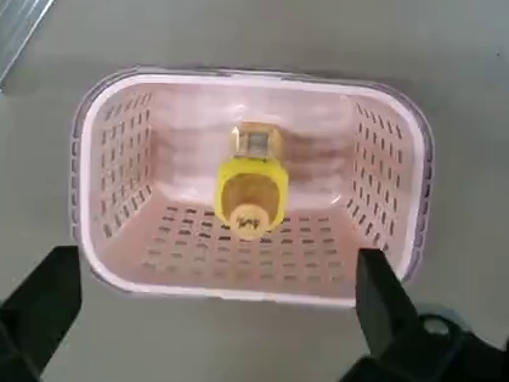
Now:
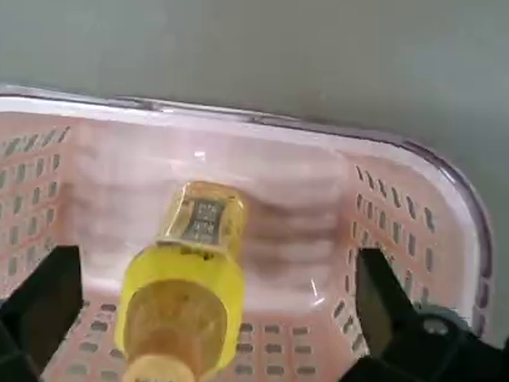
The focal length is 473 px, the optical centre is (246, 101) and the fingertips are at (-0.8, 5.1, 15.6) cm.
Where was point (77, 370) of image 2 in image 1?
[181, 243]
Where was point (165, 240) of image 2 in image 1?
[238, 154]
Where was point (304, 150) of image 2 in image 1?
[320, 95]
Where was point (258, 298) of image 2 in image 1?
[292, 199]
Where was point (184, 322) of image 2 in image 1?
[258, 192]
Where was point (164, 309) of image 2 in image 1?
[245, 187]
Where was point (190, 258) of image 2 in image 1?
[255, 162]
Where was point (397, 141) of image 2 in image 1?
[379, 87]
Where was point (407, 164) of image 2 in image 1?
[381, 100]
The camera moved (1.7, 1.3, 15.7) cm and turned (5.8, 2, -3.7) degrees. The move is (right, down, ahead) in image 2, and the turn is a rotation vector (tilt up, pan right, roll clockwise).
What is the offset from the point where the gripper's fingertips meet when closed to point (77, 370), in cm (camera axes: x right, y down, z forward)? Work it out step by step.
Same point in image 1: (181, 243)
Lens distortion: small
With the camera's turn undone = (181, 243) rotated by (-5.8, -2, 3.7) degrees = (150, 293)
Disparity in y = 293 - 370 = -77 px
Pixels from centre = 293 - 101 = 192 px
Depth = (focal length * move down - pixels from centre * move ahead) / disparity = (473 * 1.3 - 192 * 15.7) / (-77) = (614.9 - 3014.4) / (-77) = -2399.5 / (-77) = 31.2 cm
Right of the camera ≈ -11.3 cm
Down from the camera ≈ 17.9 cm
From the fingertips = (right, down, depth) - fingertips = (-11.3, 17.9, 31.2) - (-0.8, 5.1, 15.6) = (-10.5, 12.8, 15.6) cm
Between the fingers? no
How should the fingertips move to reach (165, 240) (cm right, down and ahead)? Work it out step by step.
Same point in image 1: (238, 154)
Lens distortion: small
With the camera's turn undone = (238, 154) rotated by (-5.8, -2, 3.7) degrees = (216, 202)
Disparity in x = 216 - 165 = 51 px
Pixels from centre = 216 - 246 = -30 px
Depth = (focal length * move right - pixels from centre * move ahead) / disparity = (473 * 1.7 - (-30) * 15.7) / 51 = (804.1 - (-471)) / 51 = 1275.1 / 51 = 25.0 cm
Right of the camera = (x - centre x) * depth / focal length = (165 - 246) * 25.0 / 473 = -4.3 cm
Down from the camera = (y - centre y) * depth / focal length = (240 - 101) * 25.0 / 473 = 7.3 cm
From the fingertips = (right, down, depth) - fingertips = (-4.3, 7.3, 25.0) - (-0.8, 5.1, 15.6) = (-3.5, 2.2, 9.4) cm
Between the fingers? no
